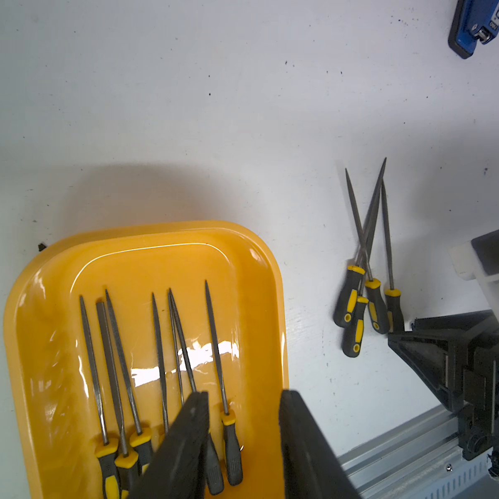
- From the fingertips, how far forward (along the gripper axis) is the box at [25, 302]?
- 6.3 cm
- how much do we shift the wrist sideways to center the fingers on the box at [25, 302]
- 12.2 cm to the left
